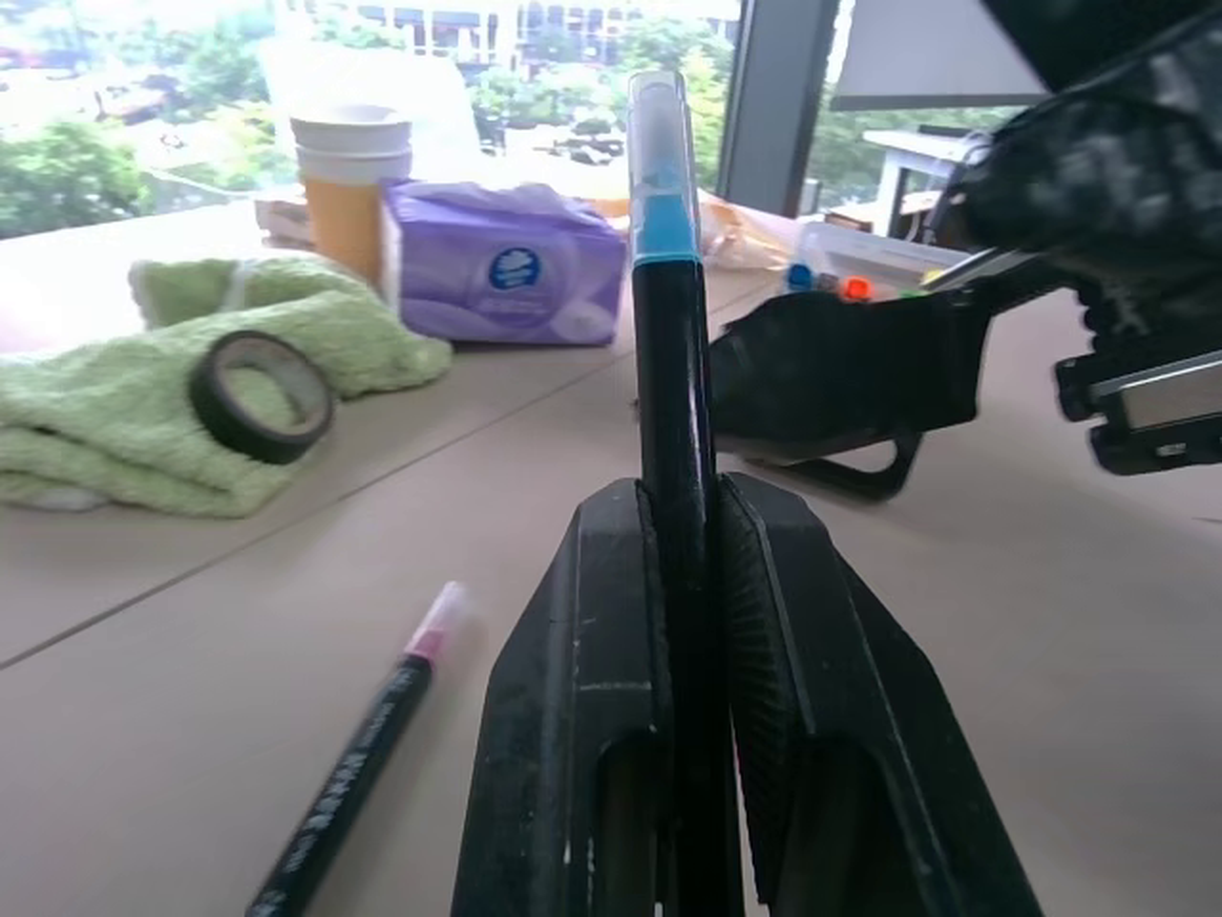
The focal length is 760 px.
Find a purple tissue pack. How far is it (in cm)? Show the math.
Pixel: (516, 266)
Opposite edges: (500, 341), (505, 190)
Span in the image = sqrt((505 - 500)^2 + (341 - 190)^2) = 151 px
Real span ≈ 7.6 cm
Distance from the camera = focal length * real span / span in the image = 760 * 7.6 / 151 = 38.3 cm
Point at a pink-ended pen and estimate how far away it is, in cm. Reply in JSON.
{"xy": [316, 841], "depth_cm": 15.9}
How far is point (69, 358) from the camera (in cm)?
27.2
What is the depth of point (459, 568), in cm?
24.8
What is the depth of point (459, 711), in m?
0.20
